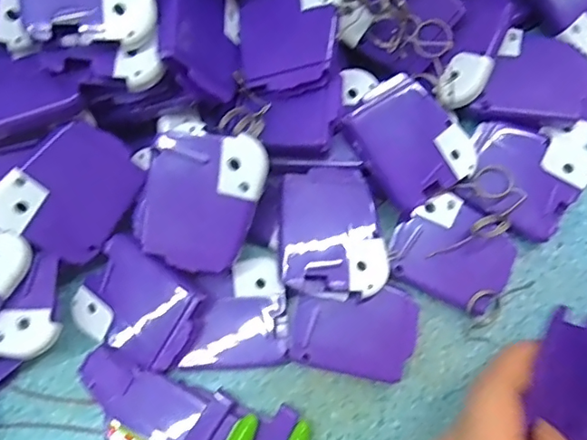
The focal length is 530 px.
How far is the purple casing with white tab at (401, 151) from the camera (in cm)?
26.6
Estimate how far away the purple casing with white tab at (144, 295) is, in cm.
25.6
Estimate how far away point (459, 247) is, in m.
0.27
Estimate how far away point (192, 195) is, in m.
0.24
